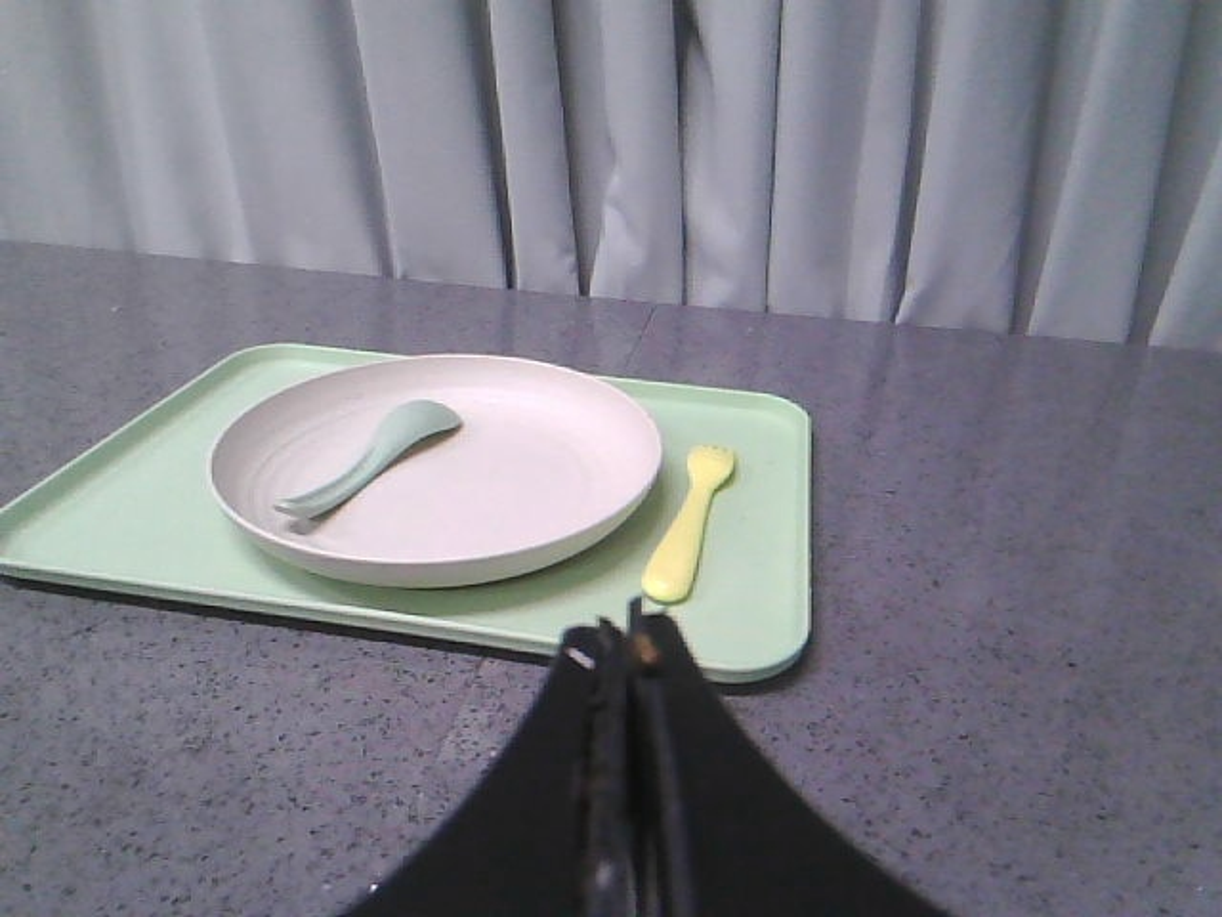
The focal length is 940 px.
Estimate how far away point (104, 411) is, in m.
0.58
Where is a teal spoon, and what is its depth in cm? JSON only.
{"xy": [413, 421], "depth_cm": 52.8}
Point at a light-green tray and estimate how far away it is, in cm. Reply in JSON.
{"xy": [125, 520], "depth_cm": 46.3}
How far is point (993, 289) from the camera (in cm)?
74.5
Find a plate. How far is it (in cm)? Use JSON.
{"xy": [554, 457], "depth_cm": 52.6}
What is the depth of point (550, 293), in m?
0.81
